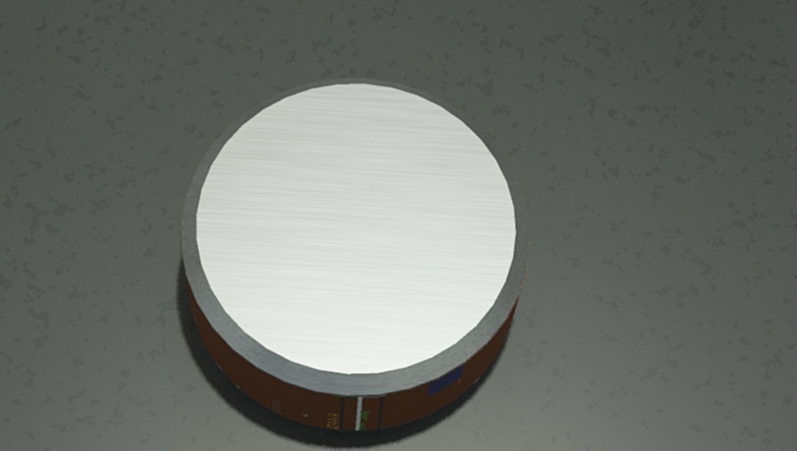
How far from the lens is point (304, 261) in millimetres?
411

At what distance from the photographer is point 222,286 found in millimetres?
408

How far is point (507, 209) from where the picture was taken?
1.376 feet

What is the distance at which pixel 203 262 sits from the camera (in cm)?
41.0

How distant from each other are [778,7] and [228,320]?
0.190 m

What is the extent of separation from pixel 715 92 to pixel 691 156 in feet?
0.071

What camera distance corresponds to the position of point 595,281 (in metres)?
0.451

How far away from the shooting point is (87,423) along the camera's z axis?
0.428 m

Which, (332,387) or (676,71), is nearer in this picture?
(332,387)

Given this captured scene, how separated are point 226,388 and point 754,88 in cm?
16.8

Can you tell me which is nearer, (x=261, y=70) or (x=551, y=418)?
(x=551, y=418)

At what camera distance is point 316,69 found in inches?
18.64

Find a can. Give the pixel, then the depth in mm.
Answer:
(354, 253), 413 mm

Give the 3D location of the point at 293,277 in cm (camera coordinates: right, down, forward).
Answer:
(-2.5, 1.2, 40.9)

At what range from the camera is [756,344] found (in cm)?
44.5

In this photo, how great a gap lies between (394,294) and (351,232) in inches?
0.75

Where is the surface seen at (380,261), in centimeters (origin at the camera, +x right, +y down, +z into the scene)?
(-0.4, 0.9, 41.2)

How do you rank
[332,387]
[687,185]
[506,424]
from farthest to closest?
[687,185], [506,424], [332,387]
